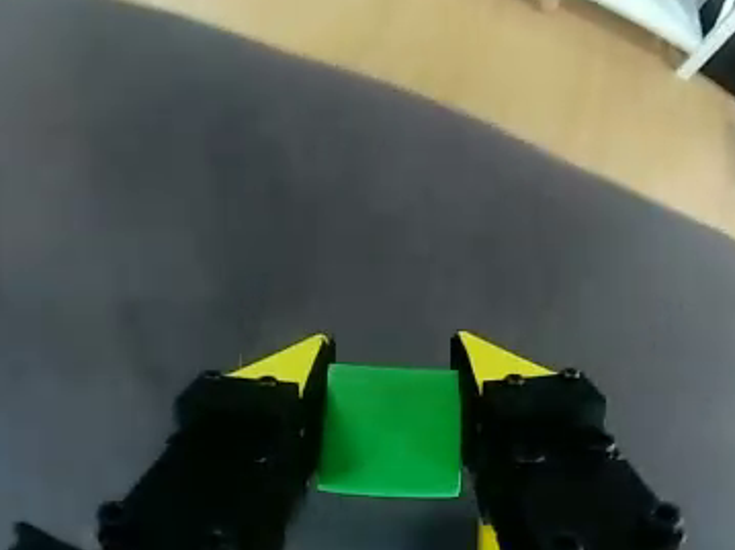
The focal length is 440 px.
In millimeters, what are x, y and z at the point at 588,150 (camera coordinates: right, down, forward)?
(567, -304, 974)

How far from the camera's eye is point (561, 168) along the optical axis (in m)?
0.18

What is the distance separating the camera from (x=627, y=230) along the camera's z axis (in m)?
0.17

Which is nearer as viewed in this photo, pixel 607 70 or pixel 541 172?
pixel 541 172

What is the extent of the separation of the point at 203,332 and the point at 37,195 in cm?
11.8

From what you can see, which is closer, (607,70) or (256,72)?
(256,72)

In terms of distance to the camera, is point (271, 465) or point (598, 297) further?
point (598, 297)

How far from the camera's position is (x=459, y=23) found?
103.1cm

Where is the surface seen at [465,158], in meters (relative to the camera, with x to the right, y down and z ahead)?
(0.042, -0.050, 0.178)

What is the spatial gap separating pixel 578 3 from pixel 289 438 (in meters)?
1.48

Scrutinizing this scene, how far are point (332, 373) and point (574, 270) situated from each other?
11.9cm

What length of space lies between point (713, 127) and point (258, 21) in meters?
1.45

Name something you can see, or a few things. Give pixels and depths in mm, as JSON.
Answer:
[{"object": "small green plastic cube", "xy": [390, 428], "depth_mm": 98}]

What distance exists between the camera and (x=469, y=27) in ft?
3.37

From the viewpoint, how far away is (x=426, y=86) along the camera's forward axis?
3.270 feet

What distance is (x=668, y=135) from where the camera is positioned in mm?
984

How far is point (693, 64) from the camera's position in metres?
0.94

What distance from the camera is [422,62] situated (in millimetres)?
1010
